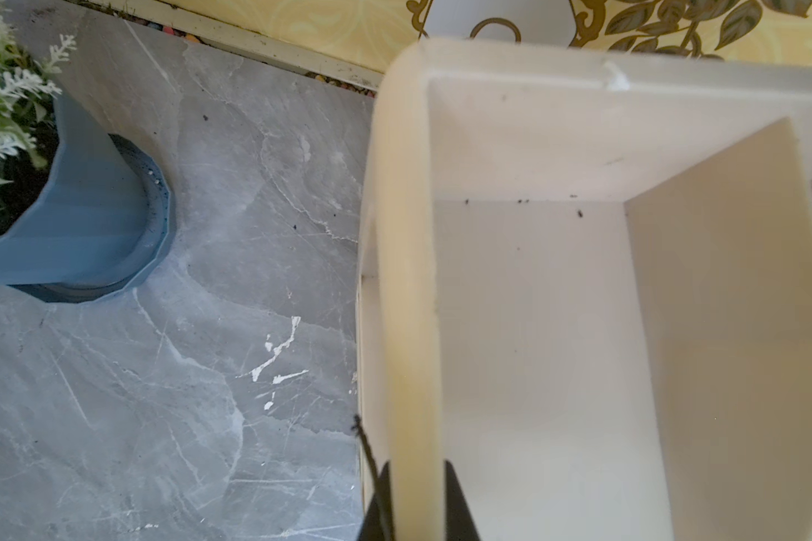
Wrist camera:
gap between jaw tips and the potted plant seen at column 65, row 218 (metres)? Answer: ~0.244 meters.
